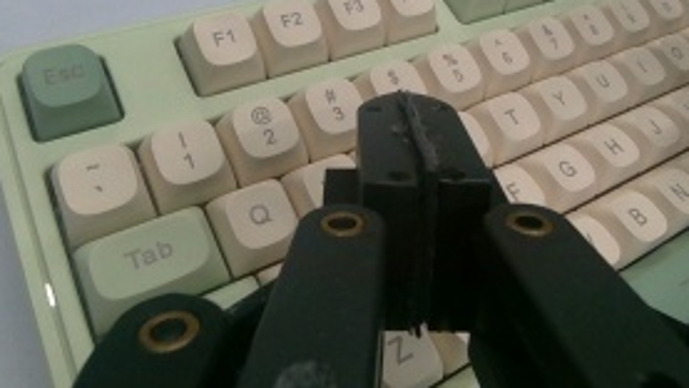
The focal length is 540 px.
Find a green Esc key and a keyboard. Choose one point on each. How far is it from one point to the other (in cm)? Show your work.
Green Esc key: at (68, 93), depth ≈ 11.8 cm
Keyboard: at (172, 125), depth ≈ 12.1 cm
Difference in the image plane ≈ 2.3 cm
Depth difference = 12.1 − 11.8 = 0.3 cm
Distance = √(difference in the image plane² + depth difference²) = √(2.3² + 0.3²) = 2.3 cm
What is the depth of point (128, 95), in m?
0.13
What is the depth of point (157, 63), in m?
0.14
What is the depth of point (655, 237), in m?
0.14
